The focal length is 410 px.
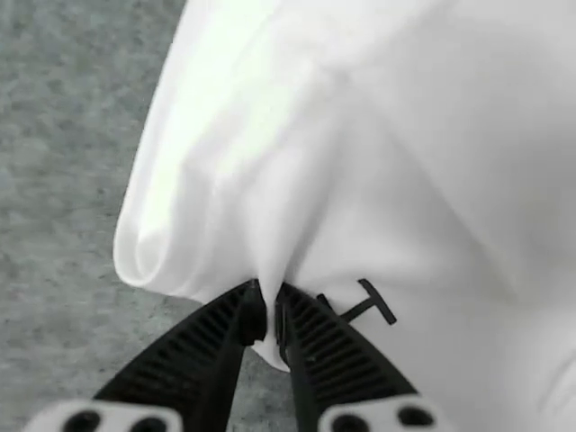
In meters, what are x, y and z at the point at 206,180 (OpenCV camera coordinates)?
(-0.019, -0.008, 0.109)

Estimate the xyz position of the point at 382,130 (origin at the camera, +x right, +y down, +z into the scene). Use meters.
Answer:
(0.027, -0.021, 0.107)

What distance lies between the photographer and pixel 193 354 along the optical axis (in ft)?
0.299

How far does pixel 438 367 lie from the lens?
5.04 inches

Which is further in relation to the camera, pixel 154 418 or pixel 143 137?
pixel 143 137

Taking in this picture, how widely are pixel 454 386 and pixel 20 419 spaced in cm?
14.3

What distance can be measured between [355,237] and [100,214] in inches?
2.80

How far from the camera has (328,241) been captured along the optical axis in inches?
4.62

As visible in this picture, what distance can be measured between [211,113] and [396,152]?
1.95 inches

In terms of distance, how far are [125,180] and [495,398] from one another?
0.131 m

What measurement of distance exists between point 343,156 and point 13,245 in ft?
0.313

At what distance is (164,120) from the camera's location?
104mm

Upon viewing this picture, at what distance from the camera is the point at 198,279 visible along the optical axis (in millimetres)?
119

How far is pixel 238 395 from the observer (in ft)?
0.437

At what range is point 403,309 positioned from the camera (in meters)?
0.123

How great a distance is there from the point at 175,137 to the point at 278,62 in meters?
0.032

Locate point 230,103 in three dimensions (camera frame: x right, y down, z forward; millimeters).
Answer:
(-12, -27, 102)

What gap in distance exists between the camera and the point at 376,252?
118mm

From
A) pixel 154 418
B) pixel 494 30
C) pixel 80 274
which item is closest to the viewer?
pixel 154 418

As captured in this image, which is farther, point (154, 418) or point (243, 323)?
point (243, 323)

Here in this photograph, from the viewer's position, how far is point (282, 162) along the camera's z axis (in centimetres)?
10.7

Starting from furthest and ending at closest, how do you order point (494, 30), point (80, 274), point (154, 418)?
point (80, 274)
point (494, 30)
point (154, 418)

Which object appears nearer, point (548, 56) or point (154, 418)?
point (154, 418)
